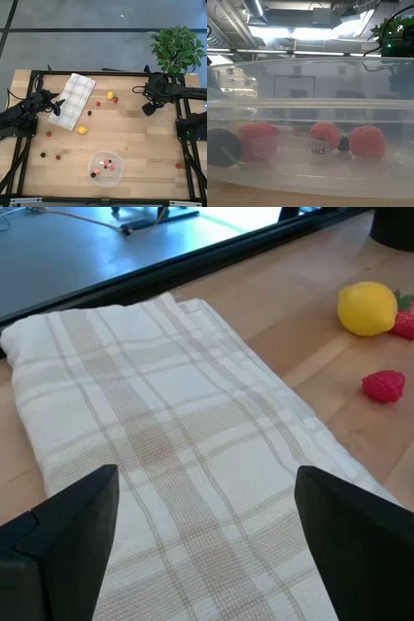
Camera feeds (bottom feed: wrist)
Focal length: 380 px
the spot at 156,482 depth:
199mm
the checked cloth seen at 165,438 depth:
218mm
the spot at 231,221 camera depth:
2948mm
measured distance the checked cloth seen at 165,438 to the spot at 156,482:
29mm
far object the spot at 21,455 vs the spot at 308,366:
the spot at 308,366
the spot at 374,523 distance to camera:
73mm
